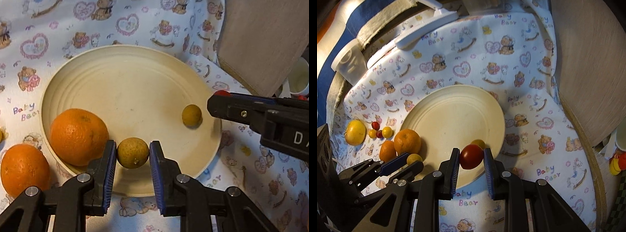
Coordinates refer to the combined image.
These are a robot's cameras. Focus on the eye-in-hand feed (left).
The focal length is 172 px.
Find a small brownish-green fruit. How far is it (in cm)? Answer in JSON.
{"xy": [133, 152], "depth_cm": 11.1}
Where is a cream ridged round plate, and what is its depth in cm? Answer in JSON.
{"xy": [137, 88], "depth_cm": 21.2}
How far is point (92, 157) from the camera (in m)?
0.13
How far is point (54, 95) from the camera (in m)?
0.18
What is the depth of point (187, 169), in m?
0.14
